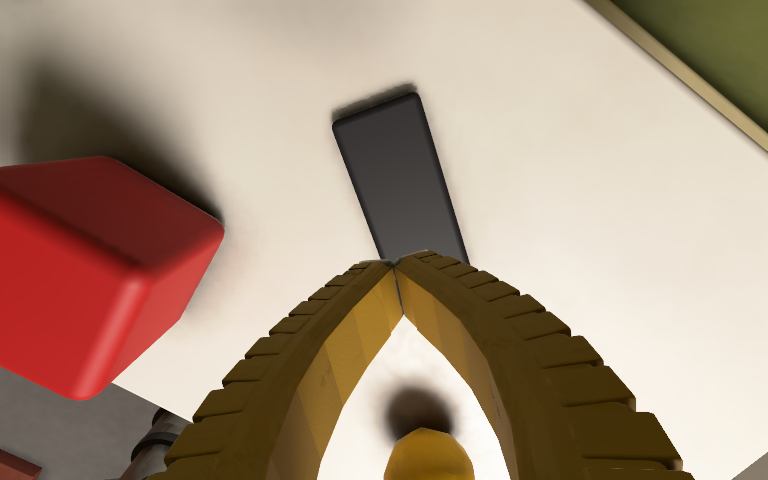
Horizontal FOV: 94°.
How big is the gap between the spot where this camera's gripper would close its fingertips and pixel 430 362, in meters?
0.255

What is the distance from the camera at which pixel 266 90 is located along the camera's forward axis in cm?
31.2

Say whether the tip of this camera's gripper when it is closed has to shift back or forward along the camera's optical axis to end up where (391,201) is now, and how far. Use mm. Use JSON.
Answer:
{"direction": "forward", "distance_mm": 157}

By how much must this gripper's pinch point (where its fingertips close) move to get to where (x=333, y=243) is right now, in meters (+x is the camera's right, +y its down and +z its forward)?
(-0.056, -0.017, 0.186)

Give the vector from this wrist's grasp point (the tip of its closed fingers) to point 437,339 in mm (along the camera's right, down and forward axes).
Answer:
(13, 15, -35)

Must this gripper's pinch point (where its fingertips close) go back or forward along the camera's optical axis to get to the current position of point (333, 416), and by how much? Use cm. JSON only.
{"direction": "back", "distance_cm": 5.8}

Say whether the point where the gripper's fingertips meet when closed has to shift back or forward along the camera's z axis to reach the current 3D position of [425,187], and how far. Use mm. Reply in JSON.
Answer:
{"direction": "forward", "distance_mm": 152}

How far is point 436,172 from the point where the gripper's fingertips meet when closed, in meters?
0.173

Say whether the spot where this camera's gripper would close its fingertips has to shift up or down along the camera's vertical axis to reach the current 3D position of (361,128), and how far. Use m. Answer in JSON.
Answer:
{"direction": "up", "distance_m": 0.115}

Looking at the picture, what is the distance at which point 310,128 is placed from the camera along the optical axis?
32.1cm

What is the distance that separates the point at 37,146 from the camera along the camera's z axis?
1.087 feet

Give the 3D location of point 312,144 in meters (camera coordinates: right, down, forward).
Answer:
(-0.064, -0.086, 0.325)

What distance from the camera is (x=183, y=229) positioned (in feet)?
0.955

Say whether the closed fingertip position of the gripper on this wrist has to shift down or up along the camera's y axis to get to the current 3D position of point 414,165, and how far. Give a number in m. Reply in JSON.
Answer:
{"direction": "up", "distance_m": 0.085}

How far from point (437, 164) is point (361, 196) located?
0.237 feet

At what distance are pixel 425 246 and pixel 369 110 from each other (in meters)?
0.129

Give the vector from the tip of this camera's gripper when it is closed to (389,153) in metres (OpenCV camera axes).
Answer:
(-0.002, -0.095, 0.144)

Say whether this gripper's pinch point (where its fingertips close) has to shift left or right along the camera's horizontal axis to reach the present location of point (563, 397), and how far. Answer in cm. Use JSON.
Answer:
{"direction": "right", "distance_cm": 2.7}

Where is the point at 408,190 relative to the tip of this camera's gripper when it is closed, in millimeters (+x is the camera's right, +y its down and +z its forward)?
(15, -65, 153)

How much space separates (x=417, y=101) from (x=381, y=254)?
0.452 ft
